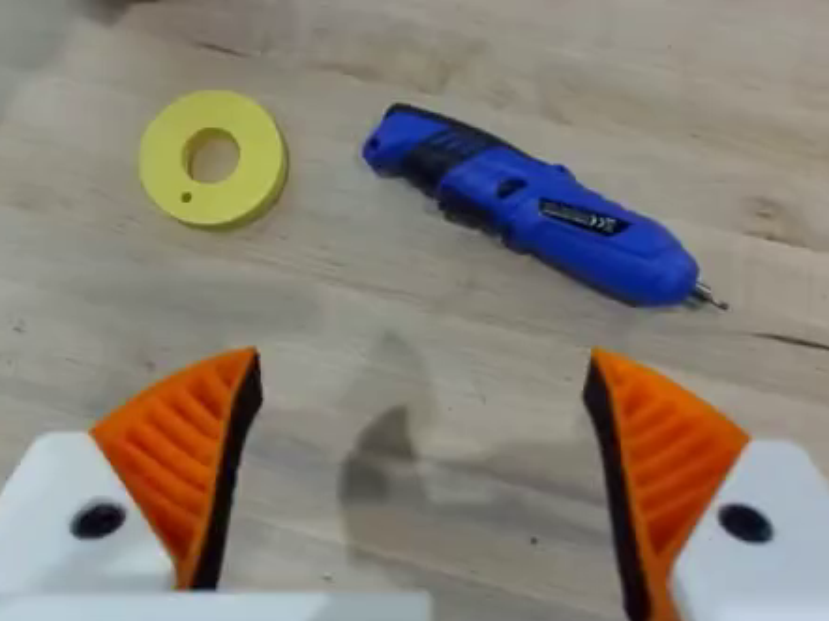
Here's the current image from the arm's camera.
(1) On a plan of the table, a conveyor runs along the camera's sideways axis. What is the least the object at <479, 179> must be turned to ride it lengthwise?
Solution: Around 31 degrees
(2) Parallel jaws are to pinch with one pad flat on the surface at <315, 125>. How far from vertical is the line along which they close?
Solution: Around 0 degrees
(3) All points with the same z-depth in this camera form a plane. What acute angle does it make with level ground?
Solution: Around 11 degrees
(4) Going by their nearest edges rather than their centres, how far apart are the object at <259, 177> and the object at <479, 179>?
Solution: Around 50 mm
